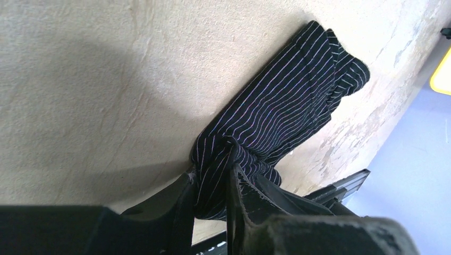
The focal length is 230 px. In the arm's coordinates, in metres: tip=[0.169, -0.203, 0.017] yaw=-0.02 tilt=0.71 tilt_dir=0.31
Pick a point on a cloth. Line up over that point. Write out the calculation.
Cloth: at (276, 113)
Spot straight below the gripper: (216, 168)
Gap right in the image ≈ 0.057 m
Gap up in the image ≈ 0.019 m
Image right, in the arm's axes = (cos(yaw), sin(yaw)) = (cos(-0.02), sin(-0.02)) = (1.000, -0.020)
Image up, in the arm's axes = (-sin(yaw), cos(yaw)) = (0.020, 1.000)
Move = gap right · image right + gap up · image up = 0.057 · (1.000, -0.020) + 0.019 · (0.020, 1.000) = (0.057, 0.018) m
Target = tip + move = (0.169, -0.203) + (0.057, 0.018) = (0.226, -0.185) m
Length of the move = √(0.057² + 0.018²) = 0.060 m
Lined up already (within 0.02 m)? 0.060 ≥ 0.02, so no
